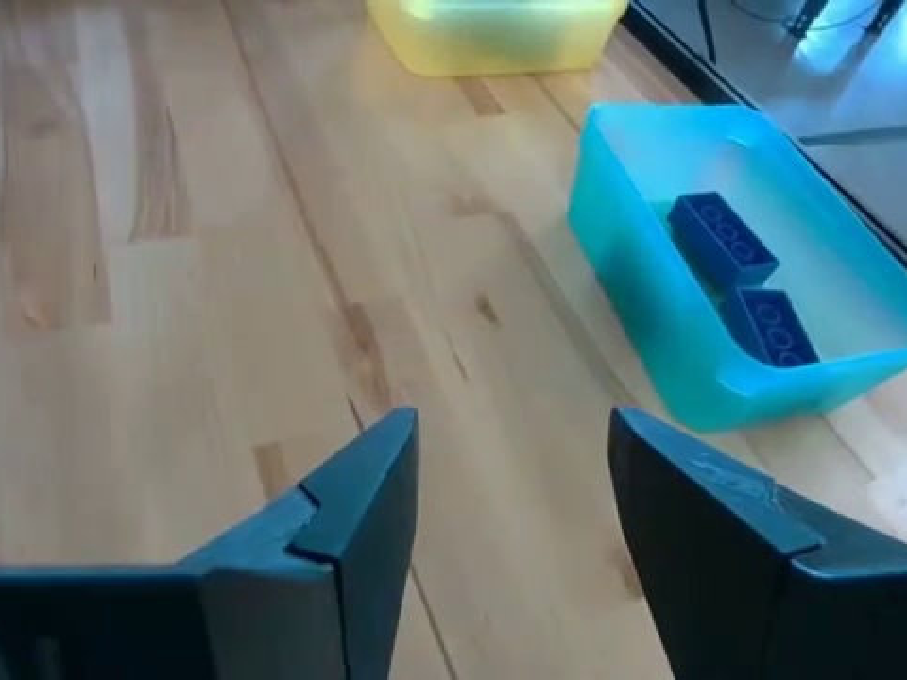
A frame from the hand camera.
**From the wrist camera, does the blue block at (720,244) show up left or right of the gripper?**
Right.

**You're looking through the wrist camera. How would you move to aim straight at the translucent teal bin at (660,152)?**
4.1 inches right / 1.1 inches up.

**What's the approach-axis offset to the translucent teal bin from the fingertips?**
11.6 inches.

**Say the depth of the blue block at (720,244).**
13.9 inches.

